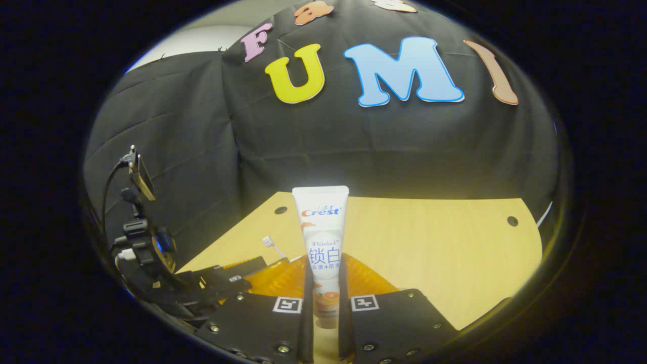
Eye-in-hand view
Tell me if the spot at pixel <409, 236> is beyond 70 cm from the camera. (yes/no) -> no
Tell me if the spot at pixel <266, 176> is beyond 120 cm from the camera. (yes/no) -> no
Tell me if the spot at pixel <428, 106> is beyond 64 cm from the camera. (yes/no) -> no
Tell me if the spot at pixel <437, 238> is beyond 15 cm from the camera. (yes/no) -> yes
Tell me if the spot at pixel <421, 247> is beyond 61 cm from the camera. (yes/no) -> no
